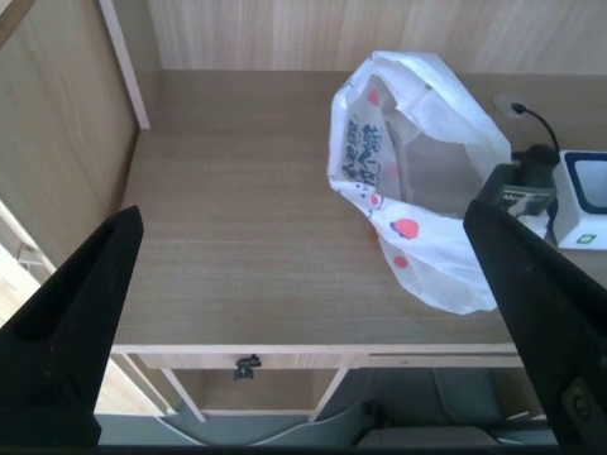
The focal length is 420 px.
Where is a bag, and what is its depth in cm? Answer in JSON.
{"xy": [419, 143], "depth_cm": 61.3}
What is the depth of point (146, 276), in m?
0.495
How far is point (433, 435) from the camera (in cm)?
106.3
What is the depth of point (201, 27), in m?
0.648
